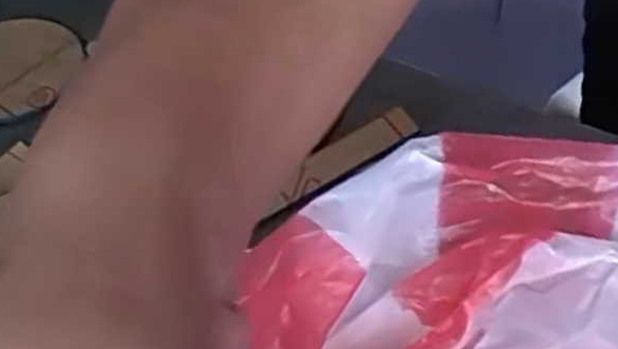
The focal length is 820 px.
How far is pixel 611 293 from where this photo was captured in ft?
0.662

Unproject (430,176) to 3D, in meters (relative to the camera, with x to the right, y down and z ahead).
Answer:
(0.033, 0.001, 0.224)

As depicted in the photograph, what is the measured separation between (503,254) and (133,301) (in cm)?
12.8

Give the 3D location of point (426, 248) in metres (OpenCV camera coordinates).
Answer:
(0.034, 0.022, 0.235)

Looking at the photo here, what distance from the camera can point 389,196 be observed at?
0.220 metres

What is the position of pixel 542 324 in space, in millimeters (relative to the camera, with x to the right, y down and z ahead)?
(60, 38, 205)

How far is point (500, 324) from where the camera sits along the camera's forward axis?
20.9cm

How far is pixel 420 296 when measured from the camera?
225 mm

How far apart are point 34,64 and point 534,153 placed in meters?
0.288

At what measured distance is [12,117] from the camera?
40.3 cm

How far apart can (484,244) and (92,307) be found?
0.137 m

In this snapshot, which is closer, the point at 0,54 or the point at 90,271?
the point at 90,271

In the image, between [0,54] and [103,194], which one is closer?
[103,194]

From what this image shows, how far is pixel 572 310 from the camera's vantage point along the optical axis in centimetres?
20.3

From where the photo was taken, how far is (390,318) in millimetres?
232

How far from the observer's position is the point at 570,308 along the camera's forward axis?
0.668ft

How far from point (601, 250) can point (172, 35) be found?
0.128 meters

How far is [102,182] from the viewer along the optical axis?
11.3cm

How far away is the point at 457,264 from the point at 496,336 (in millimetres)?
22

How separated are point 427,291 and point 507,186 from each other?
36mm
